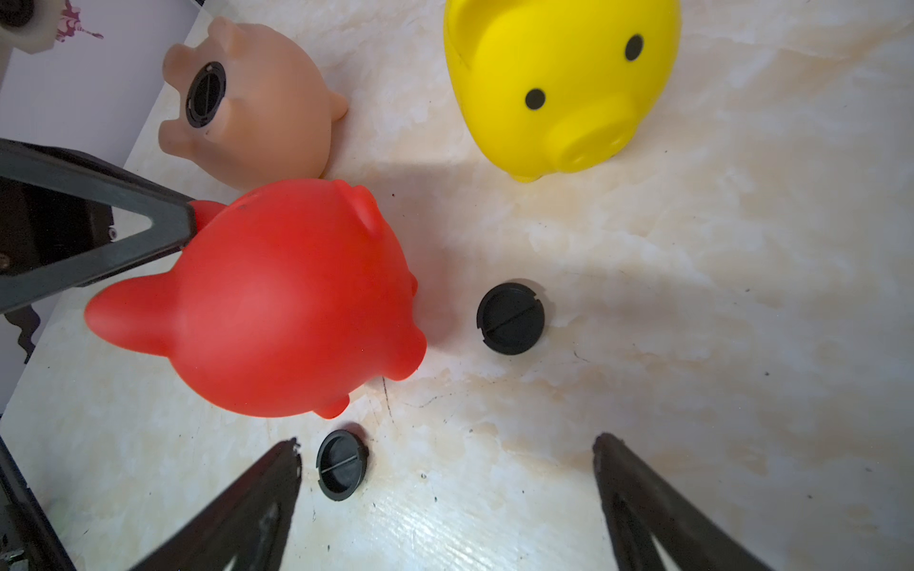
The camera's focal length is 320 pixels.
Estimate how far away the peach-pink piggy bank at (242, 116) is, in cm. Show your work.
Physical span ≈ 10.8 cm
Opposite edges: (213, 176), (283, 35)
Span in the image = √((283 − 213)² + (176 − 35)²) = 157 px
Depth = focal length × physical span ÷ span in the image = 320 × 10.8 ÷ 157 = 22.0 cm
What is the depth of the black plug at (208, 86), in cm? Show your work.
Physical span ≈ 4.4 cm
Opposite edges: (190, 125), (220, 63)
Span in the image = √((220 − 190)² + (125 − 63)²) = 69 px
Depth = focal length × physical span ÷ span in the image = 320 × 4.4 ÷ 69 = 20.4 cm
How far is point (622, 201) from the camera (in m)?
0.177
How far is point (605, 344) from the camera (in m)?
0.161
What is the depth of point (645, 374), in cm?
15.1
